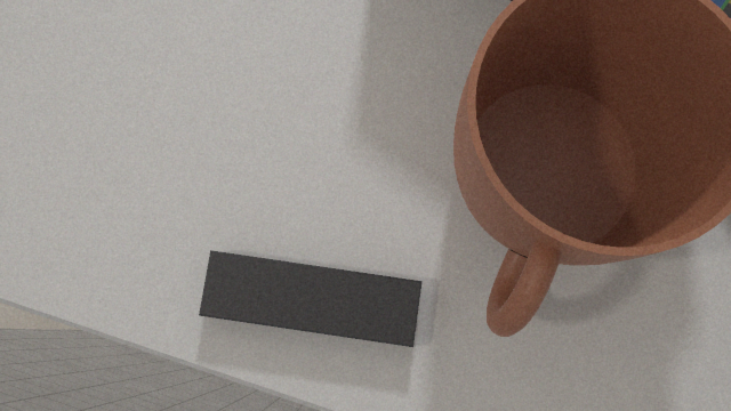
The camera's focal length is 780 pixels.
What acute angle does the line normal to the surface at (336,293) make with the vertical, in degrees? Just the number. 0
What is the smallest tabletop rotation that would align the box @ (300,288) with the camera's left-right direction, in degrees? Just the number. 8
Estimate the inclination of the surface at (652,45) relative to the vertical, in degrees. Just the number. 3
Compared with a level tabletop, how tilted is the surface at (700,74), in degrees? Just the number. 88
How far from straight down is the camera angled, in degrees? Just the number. 9
